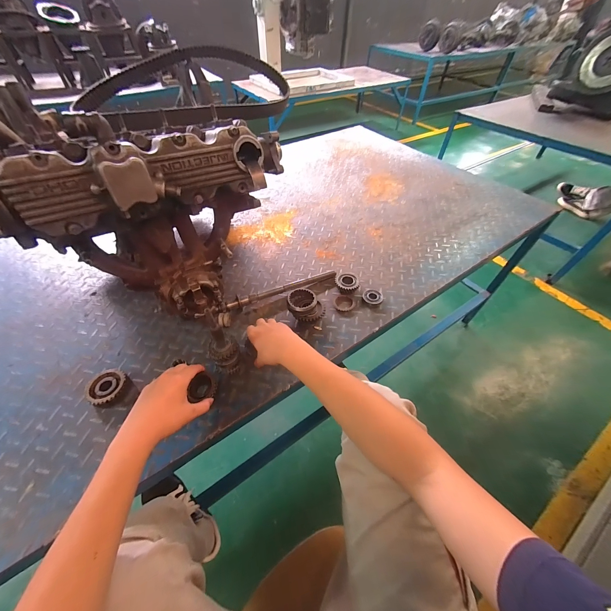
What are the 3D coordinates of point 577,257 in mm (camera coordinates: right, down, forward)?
(1463, -257, 1382)

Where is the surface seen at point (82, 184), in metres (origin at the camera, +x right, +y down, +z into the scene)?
(-0.311, -0.169, 0.359)

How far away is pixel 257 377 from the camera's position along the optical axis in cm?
52.2

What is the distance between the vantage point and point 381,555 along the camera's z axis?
360mm

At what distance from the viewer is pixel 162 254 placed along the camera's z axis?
0.565 meters

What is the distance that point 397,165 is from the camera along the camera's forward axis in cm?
114.2

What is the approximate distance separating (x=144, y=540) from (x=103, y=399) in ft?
0.780

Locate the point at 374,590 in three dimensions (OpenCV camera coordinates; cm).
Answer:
(9.7, 40.0, 36.2)

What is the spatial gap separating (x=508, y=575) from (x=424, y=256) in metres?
0.685

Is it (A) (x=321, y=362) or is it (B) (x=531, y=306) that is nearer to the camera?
(A) (x=321, y=362)

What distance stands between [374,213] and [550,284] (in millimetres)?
1445

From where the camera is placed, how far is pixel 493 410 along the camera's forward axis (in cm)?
109.5

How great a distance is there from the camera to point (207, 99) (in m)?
0.623

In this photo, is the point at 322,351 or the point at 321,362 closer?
the point at 321,362

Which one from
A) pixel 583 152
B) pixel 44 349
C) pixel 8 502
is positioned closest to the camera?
pixel 8 502

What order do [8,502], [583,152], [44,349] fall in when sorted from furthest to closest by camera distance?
[583,152] > [44,349] > [8,502]

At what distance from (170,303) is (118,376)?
0.168m

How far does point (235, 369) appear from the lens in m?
0.522

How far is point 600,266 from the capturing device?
5.480 ft

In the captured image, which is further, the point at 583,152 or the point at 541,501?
the point at 583,152

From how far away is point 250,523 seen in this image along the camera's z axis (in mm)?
886

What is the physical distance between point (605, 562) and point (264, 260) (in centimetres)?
129.0

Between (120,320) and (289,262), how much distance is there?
1.472ft
